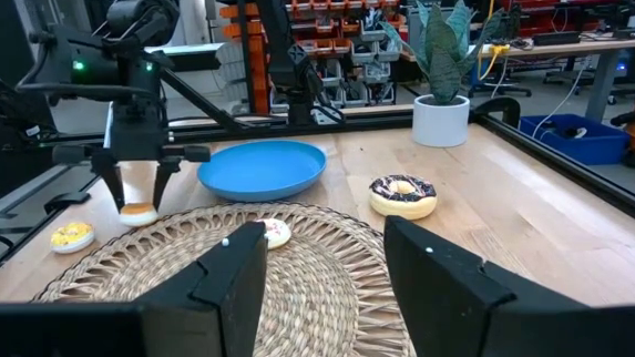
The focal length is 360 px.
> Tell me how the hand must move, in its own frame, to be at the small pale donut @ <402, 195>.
Right: 11.6 centimeters, then down: 11.9 centimeters, then forward: 29.2 centimeters.
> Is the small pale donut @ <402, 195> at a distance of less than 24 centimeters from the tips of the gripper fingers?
No.
